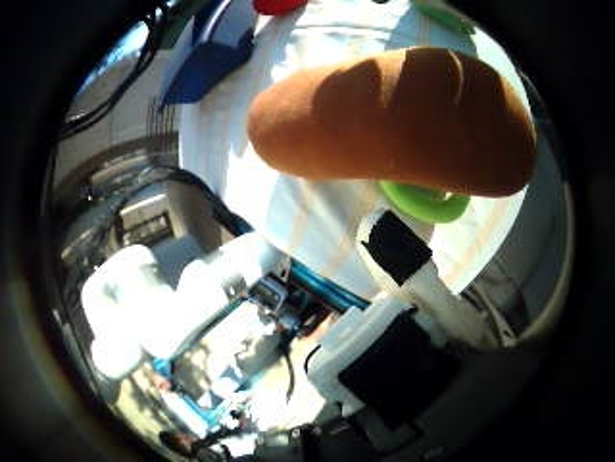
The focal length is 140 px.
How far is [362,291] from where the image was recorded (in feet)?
0.61

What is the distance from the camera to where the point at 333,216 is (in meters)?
0.17

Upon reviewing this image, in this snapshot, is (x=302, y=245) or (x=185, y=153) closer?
(x=302, y=245)

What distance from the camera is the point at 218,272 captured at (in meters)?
0.20

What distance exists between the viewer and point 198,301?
0.573 feet

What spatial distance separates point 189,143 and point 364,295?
0.53m

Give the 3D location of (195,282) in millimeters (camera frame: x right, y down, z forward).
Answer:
(-172, 83, 180)

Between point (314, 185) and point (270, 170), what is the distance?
0.07 metres

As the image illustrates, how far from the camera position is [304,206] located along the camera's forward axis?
0.18 metres

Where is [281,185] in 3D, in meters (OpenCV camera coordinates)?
(-0.035, -0.055, 0.188)

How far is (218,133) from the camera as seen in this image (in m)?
0.22

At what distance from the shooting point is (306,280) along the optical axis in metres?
0.35

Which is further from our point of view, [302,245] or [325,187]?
[302,245]

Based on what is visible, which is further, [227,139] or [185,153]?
[185,153]

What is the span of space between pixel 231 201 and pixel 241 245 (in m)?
0.09

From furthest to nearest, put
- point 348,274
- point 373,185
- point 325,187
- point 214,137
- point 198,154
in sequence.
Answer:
point 198,154 > point 214,137 > point 348,274 > point 325,187 > point 373,185

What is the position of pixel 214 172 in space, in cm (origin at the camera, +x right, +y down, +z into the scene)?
(-19.6, -11.6, 26.3)

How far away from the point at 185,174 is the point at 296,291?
45.3 centimetres

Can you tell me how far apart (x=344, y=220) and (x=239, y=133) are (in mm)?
206

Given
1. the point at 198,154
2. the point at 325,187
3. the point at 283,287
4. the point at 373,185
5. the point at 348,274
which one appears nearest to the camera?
the point at 373,185

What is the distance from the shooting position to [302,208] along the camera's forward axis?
185 mm

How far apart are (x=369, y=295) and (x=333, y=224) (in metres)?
0.11

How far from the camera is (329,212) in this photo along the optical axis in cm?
16.8
